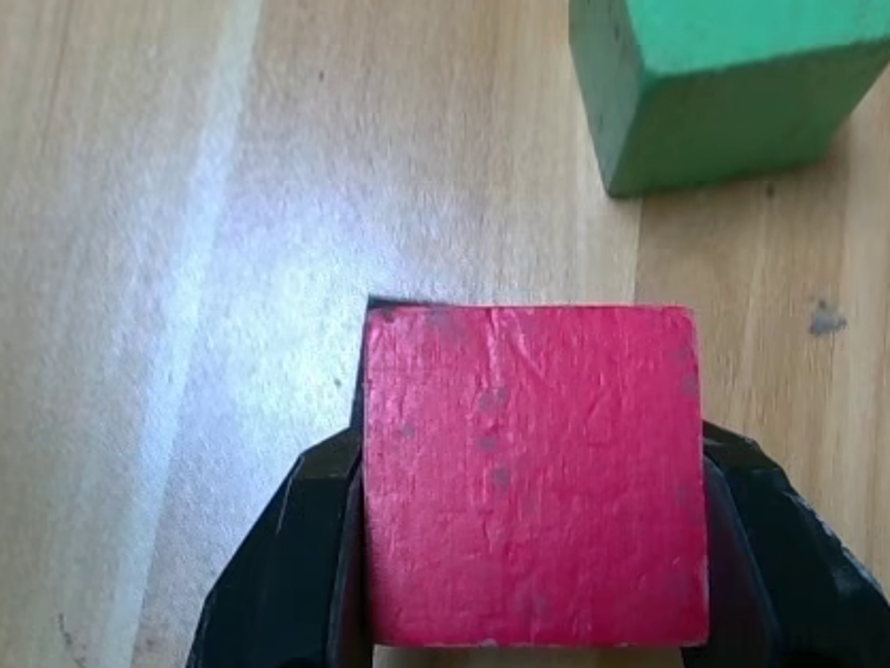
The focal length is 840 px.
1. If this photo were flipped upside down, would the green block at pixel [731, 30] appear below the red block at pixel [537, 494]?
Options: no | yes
yes
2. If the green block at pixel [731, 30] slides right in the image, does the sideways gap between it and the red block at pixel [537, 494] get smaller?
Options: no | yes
no
